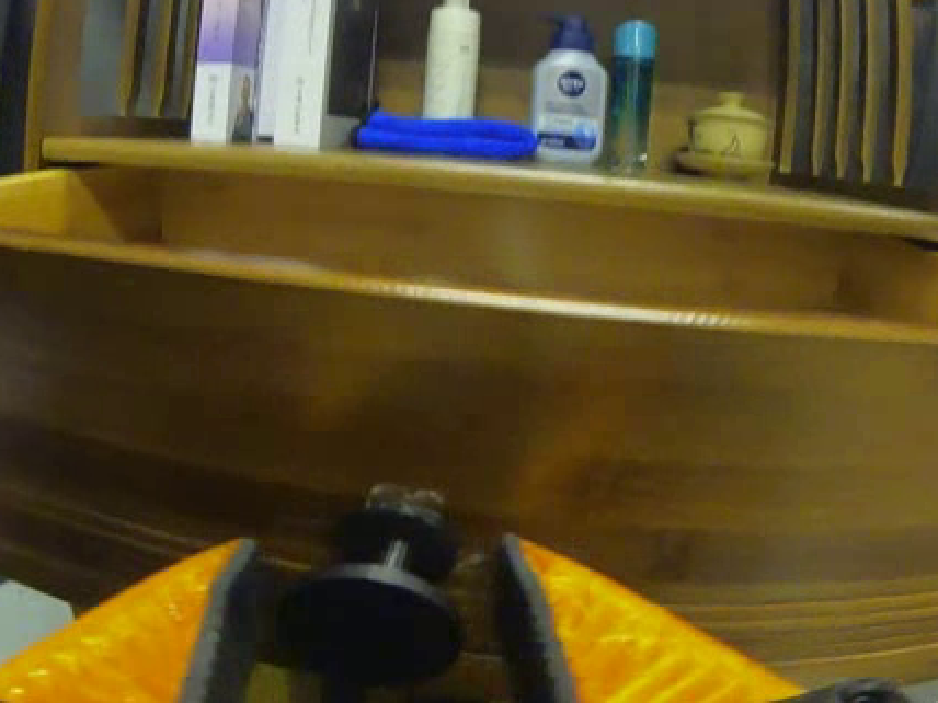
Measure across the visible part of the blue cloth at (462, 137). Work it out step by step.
True size ≈ 13.4 cm
Edges: (358, 130), (535, 142)
Apparent size = √((535 − 358)² + (142 − 130)²) = 177 px
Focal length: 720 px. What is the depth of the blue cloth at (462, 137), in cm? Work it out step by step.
Depth = focal length × true size ÷ apparent size = 720 × 13.4 ÷ 177 = 54.5 cm
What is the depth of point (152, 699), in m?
0.079
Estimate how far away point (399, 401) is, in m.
0.144
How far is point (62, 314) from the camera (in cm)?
15.5
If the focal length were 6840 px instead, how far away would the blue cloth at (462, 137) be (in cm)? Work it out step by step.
Depth = focal length × true size ÷ apparent size = 6840 × 13.4 ÷ 177 = 517.8 cm
